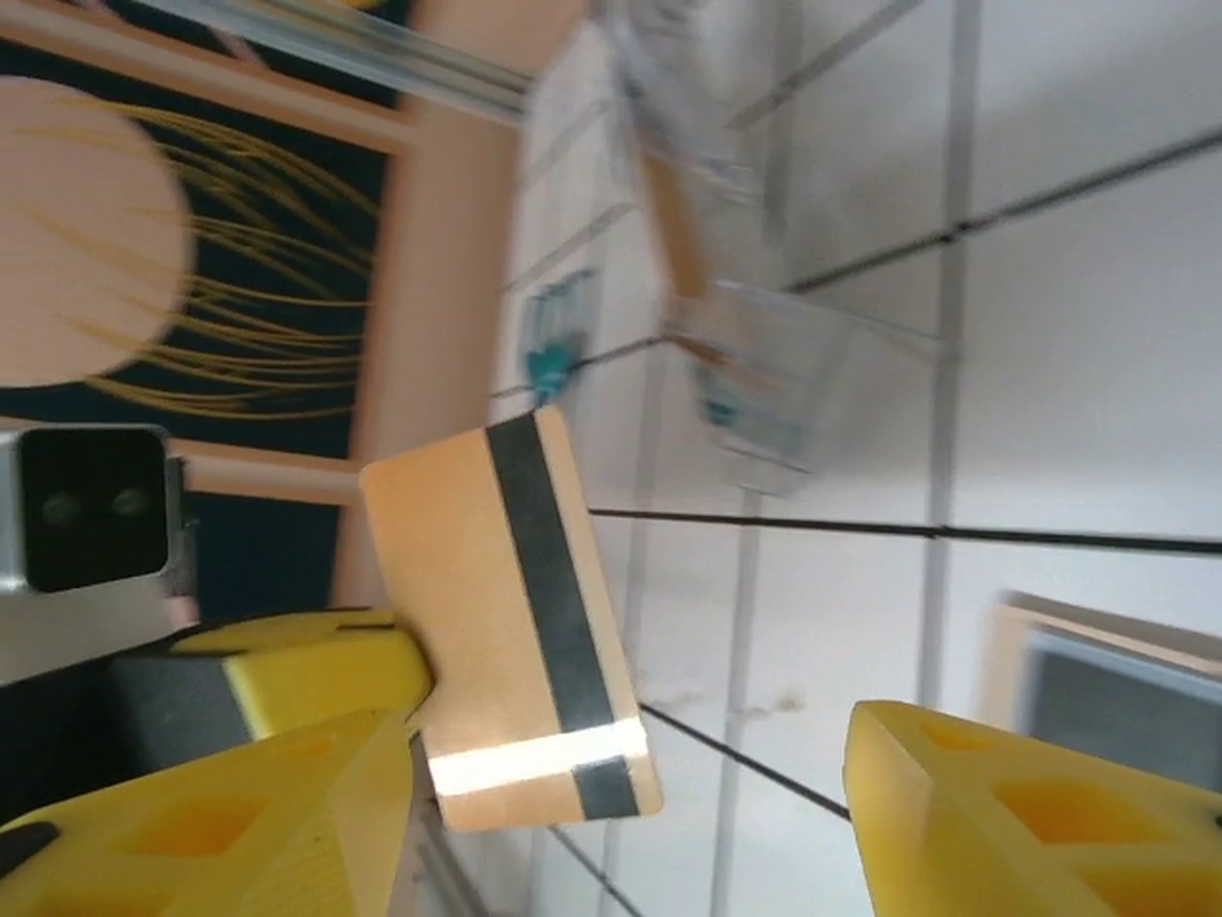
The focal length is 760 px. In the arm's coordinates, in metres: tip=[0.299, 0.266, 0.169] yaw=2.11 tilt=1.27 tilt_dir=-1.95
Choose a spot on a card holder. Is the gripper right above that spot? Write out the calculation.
Card holder: at (1127, 698)
Going straight down, the gripper lands: right of the picture
Error right in the picture ≈ -0.026 m
Error up in the picture ≈ 0.012 m
Picture right, in the arm's axes = (cos(yaw), sin(yaw)) = (cos(2.11), sin(2.11)) = (-0.513, 0.858)
Picture up, in the arm's axes = (-sin(yaw), cos(yaw)) = (-0.858, -0.513)
Move = error right × picture right + error up × picture up = -0.026 × (-0.513, 0.858) + 0.012 × (-0.858, -0.513) = (0.003, -0.028) m
Goal = tip + move = (0.299, 0.266) + (0.003, -0.028) = (0.302, 0.238) m
Distance to move = √(0.003² + (-0.028)²) = 0.028 m
Lined up (within 0.02 m)? 0.028 ≥ 0.02, so no
